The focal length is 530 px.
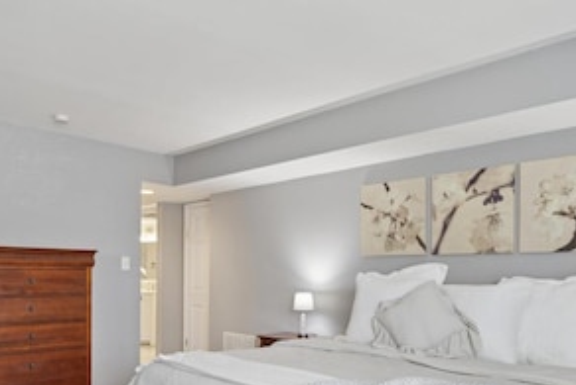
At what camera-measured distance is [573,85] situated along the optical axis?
291cm

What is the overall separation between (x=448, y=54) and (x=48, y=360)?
3412mm

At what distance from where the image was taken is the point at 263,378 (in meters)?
2.22

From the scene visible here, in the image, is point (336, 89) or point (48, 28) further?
point (336, 89)

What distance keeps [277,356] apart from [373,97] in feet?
6.36

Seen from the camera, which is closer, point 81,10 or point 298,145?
point 81,10

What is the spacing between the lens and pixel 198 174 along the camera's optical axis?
5238 mm

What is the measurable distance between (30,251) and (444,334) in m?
2.91

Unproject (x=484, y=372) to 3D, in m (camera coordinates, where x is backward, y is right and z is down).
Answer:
(-2.41, 0.92, 0.85)

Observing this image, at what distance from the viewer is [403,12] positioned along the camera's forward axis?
8.75ft

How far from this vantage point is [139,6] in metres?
2.60

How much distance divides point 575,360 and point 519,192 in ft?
3.88

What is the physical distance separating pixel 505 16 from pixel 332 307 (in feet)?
8.53

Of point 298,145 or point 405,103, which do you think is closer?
point 405,103

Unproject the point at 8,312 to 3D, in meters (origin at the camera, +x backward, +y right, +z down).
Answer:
(-3.65, -1.99, 0.87)

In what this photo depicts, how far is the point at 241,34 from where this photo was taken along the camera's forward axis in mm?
2885

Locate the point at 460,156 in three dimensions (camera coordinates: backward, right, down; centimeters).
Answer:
(-379, 119, -21)

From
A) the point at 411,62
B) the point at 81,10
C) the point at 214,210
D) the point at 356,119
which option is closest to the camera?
the point at 81,10

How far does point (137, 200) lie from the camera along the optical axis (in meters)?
5.12

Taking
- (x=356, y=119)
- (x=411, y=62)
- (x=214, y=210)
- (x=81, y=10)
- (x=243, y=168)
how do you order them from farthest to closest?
(x=214, y=210)
(x=243, y=168)
(x=356, y=119)
(x=411, y=62)
(x=81, y=10)

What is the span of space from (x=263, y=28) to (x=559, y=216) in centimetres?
203

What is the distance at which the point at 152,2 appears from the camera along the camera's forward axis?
2570mm

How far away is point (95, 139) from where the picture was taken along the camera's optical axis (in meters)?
4.87
